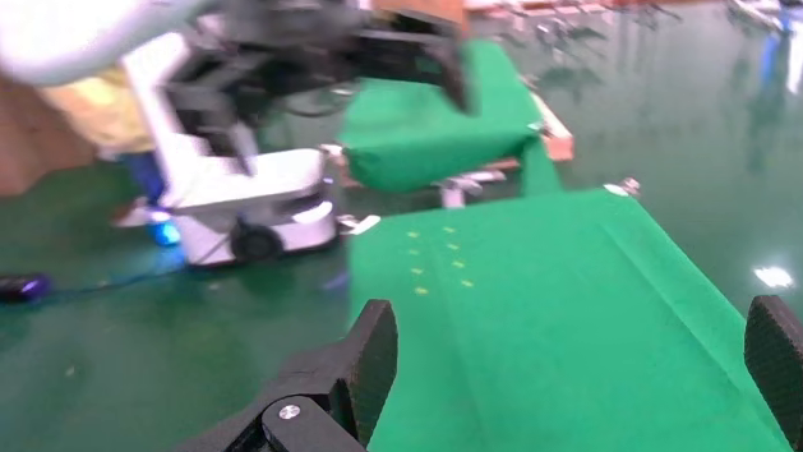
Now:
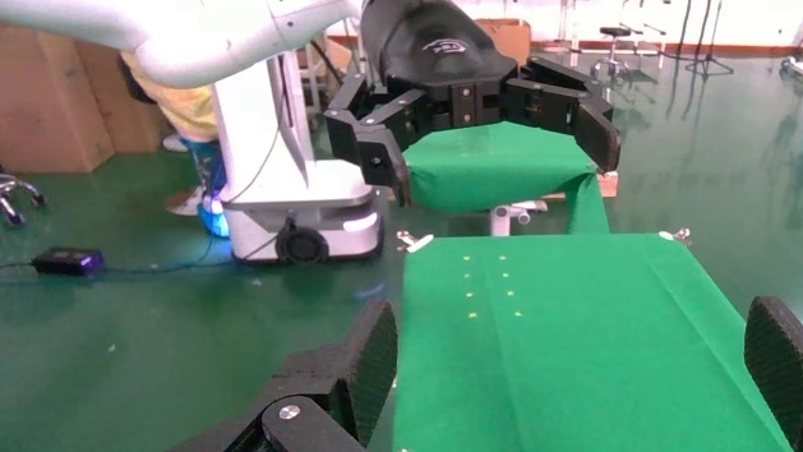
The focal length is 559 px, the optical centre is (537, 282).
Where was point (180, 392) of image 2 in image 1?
[145, 407]
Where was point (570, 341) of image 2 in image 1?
[521, 306]
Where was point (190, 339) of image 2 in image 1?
[150, 352]
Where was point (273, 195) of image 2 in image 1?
[218, 196]
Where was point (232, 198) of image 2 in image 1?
[176, 203]
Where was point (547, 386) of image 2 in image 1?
[500, 353]
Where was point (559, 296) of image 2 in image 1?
[509, 262]
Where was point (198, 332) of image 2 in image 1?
[158, 344]
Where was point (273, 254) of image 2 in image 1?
[228, 256]
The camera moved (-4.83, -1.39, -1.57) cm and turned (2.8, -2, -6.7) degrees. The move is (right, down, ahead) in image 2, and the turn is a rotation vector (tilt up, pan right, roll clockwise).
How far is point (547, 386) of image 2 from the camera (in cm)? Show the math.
In image 1: (500, 353)
Lens distortion: small
With the camera's turn undone = (500, 353) rotated by (-2.8, 2, 6.7) degrees = (510, 377)
Parallax in x = 510 - 547 = -37 px
Pixels from centre = 510 - 537 = -27 px
Depth = (focal length * move right - pixels from centre * move ahead) / parallax = (559 * (-4.83) - (-27) * (-1.57)) / (-37) = (-2699.97 - 42.39) / (-37) = -2742.36 / (-37) = 74.1 cm
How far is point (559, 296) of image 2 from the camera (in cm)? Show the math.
In image 1: (509, 262)
Lens distortion: small
With the camera's turn undone = (509, 262) rotated by (-2.8, 2, 6.7) degrees = (529, 287)
Parallax in x = 529 - 559 = -30 px
Pixels from centre = 529 - 537 = -8 px
Depth = (focal length * move right - pixels from centre * move ahead) / parallax = (559 * (-4.83) - (-8) * (-1.57)) / (-30) = (-2699.97 - 12.56) / (-30) = -2712.53 / (-30) = 90.4 cm
